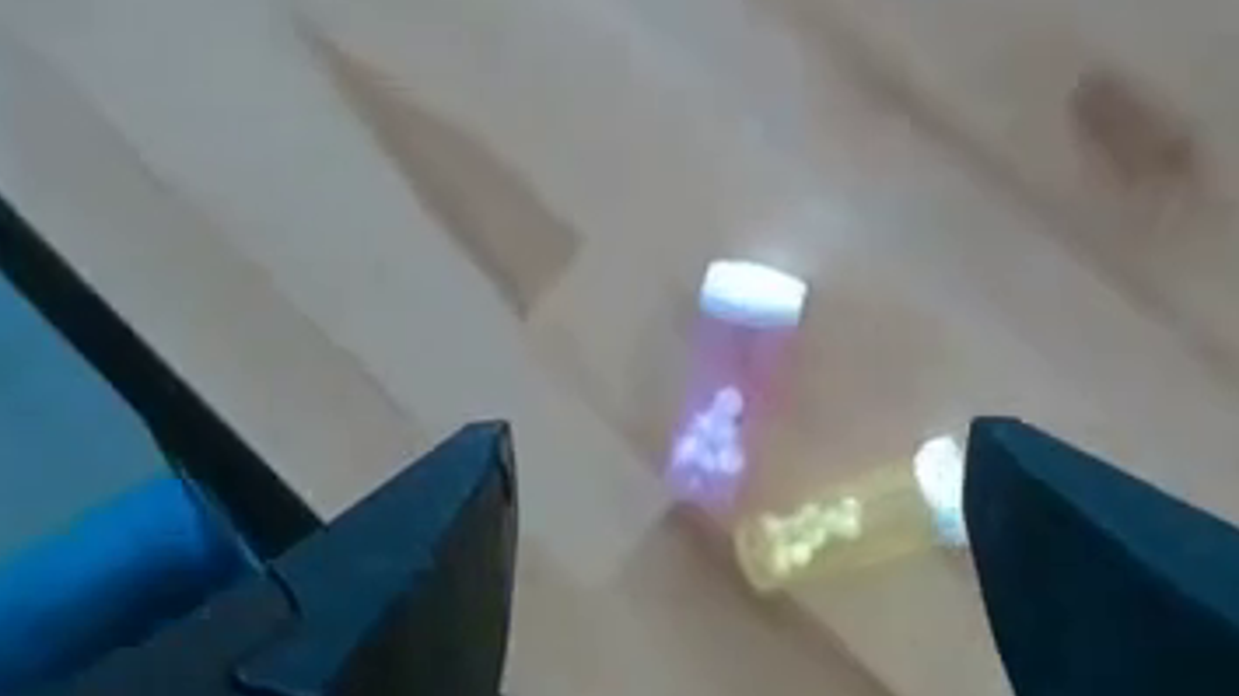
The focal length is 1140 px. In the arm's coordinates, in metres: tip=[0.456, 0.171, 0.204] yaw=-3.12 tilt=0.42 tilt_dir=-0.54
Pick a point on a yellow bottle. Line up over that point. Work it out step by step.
Yellow bottle: pixel (845, 526)
Spot straight below the gripper: (971, 240)
Error right in the image: about -0.031 m
Error up in the image: about -0.081 m
Image right, in the arm's axes = (cos(yaw), sin(yaw)) = (cos(-3.12), sin(-3.12)) = (-1.000, -0.022)
Image up, in the arm's axes = (-sin(yaw), cos(yaw)) = (0.022, -1.000)
Move = error right * image right + error up * image up = -0.031 * (-1.000, -0.022) + (-0.081) * (0.022, -1.000) = (0.029, 0.082) m
New position = tip + move = (0.456, 0.171) + (0.029, 0.082) = (0.485, 0.253) m
Distance to move = sqrt(0.029^2 + 0.082^2) = 0.087 m
Lined up before moving (within 0.02 m)? 0.087 >= 0.02, so no
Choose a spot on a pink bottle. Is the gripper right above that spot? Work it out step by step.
Pink bottle: pixel (722, 382)
Spot straight below the gripper: (971, 240)
Error right in the image: about -0.066 m
Error up in the image: about -0.044 m
Image right, in the arm's axes = (cos(yaw), sin(yaw)) = (cos(-3.12), sin(-3.12)) = (-1.000, -0.022)
Image up, in the arm's axes = (-sin(yaw), cos(yaw)) = (0.022, -1.000)
Move = error right * image right + error up * image up = -0.066 * (-1.000, -0.022) + (-0.044) * (0.022, -1.000) = (0.065, 0.045) m
New position = tip + move = (0.456, 0.171) + (0.065, 0.045) = (0.521, 0.216) m
Distance to move = sqrt(0.065^2 + 0.045^2) = 0.079 m
Lined up (within 0.02 m)? 0.079 >= 0.02, so no
